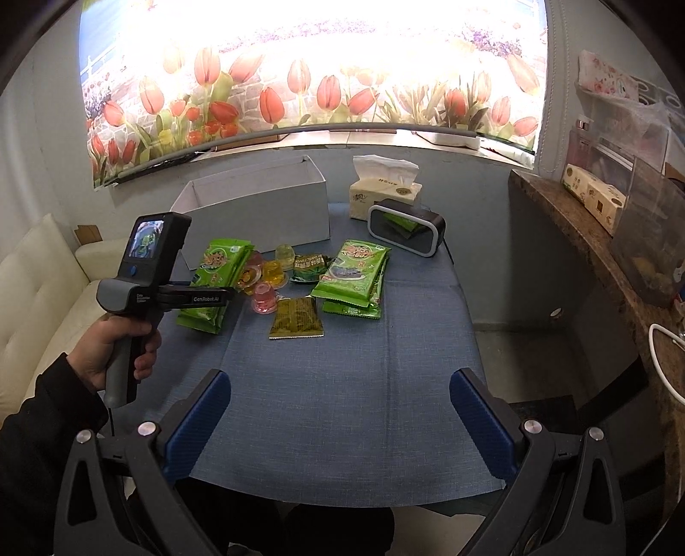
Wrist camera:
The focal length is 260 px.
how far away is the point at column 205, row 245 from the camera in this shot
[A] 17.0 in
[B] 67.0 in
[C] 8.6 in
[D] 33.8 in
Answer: A
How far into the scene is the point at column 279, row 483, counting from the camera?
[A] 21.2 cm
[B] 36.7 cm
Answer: A
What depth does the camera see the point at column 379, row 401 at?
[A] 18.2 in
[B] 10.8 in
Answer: B
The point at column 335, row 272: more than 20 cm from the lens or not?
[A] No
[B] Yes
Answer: B
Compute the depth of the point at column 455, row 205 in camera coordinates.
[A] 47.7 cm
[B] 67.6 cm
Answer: B
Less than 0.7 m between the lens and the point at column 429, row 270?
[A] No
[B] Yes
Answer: B
